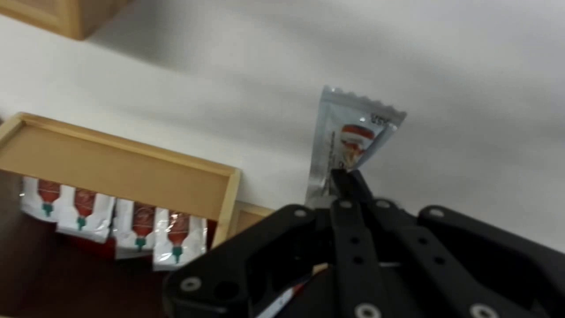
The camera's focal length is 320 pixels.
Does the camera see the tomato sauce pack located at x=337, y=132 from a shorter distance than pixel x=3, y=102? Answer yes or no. Yes
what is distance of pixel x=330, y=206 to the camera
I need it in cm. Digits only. 12.8
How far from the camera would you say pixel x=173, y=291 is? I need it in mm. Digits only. 82
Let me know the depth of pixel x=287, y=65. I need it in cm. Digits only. 19.4
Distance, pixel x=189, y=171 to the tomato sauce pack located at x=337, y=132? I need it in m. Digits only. 0.141
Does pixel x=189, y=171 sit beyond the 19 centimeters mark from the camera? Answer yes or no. Yes
